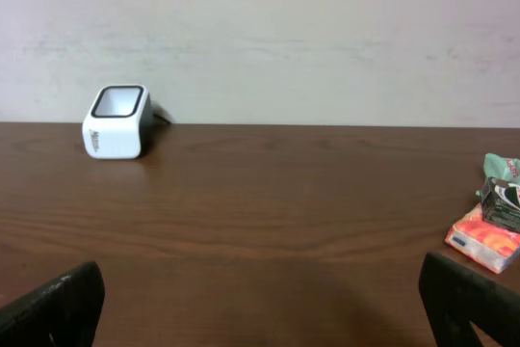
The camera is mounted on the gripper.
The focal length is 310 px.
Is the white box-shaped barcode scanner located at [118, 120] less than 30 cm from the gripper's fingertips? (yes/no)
no
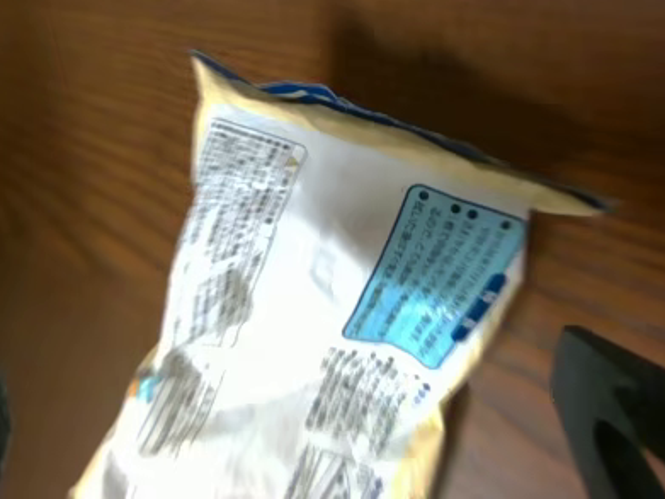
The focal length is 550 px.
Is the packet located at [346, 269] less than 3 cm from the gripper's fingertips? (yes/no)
no
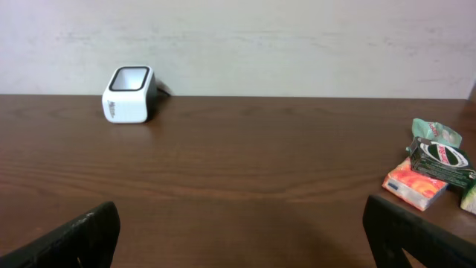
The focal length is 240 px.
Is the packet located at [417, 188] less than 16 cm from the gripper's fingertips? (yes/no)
no
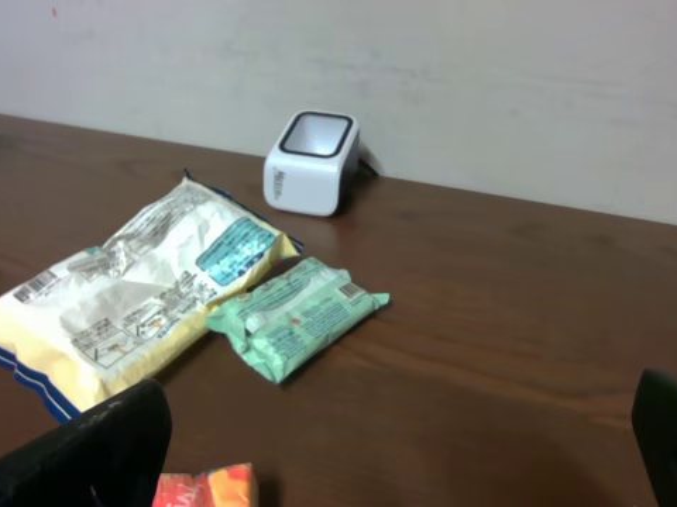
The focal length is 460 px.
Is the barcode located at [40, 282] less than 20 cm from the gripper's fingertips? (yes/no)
no
